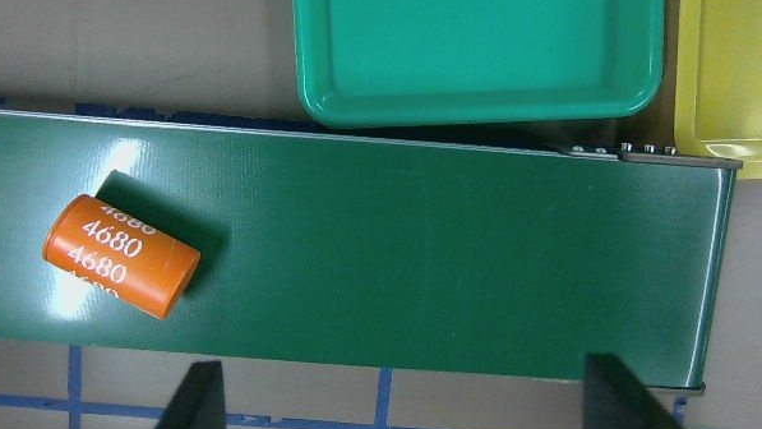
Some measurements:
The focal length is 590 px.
The estimated depth of the orange cylinder at 100,243 from the camera is 36 cm.
With respect to the fingers, the orange cylinder at 100,243 is located on the left.
